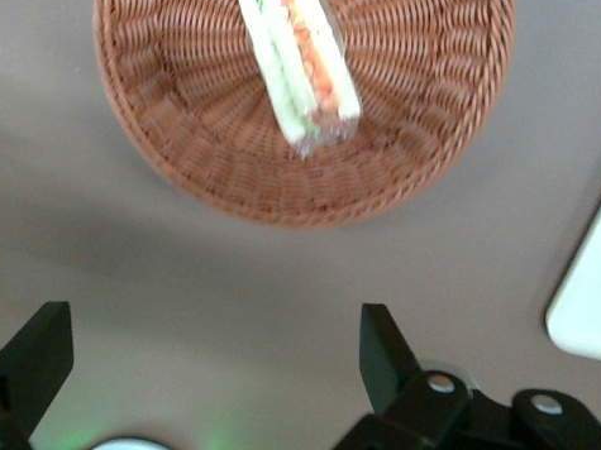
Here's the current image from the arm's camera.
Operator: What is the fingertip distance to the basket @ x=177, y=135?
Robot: approx. 10.0 inches
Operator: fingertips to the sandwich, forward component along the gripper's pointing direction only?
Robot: approx. 6.4 inches
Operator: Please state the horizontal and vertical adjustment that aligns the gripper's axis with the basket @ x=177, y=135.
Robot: 2.0 inches left, 1.0 inches up
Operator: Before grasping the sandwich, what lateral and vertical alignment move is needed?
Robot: 1.4 inches right, 3.9 inches up
